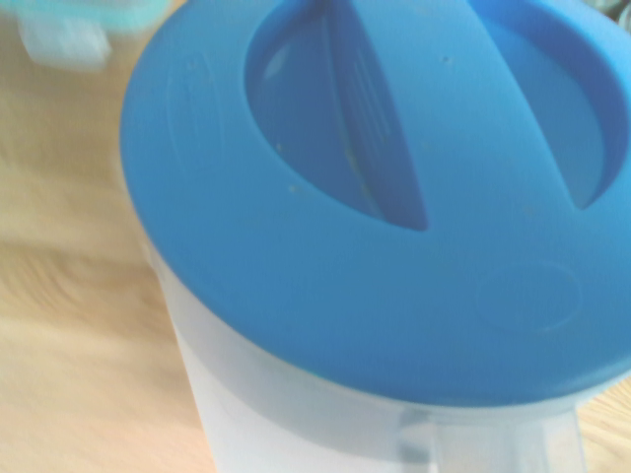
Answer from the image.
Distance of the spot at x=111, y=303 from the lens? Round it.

41 centimetres

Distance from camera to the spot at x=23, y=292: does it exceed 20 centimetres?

yes

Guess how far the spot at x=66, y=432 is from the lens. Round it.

37 centimetres

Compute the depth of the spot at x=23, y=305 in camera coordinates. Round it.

39 centimetres

